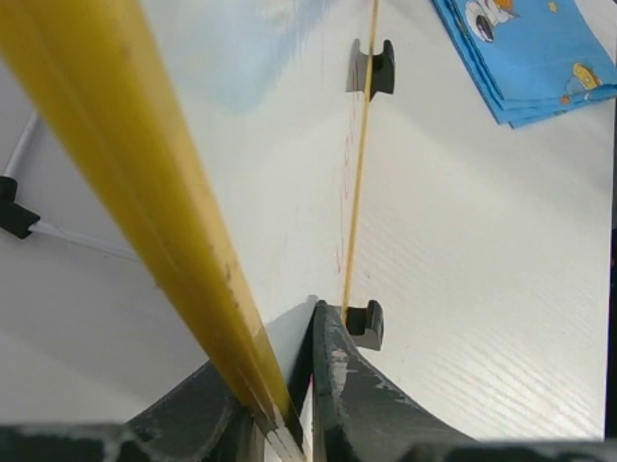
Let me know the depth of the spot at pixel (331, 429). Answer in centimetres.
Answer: 7.4 cm.
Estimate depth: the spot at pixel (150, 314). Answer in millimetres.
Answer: 228 mm.
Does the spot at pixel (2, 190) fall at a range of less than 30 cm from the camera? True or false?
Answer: True.
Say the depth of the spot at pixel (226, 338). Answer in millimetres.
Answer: 71 mm.
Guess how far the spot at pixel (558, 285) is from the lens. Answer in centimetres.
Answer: 38.0 cm.
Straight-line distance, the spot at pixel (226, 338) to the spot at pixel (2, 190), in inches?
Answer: 7.0 in.
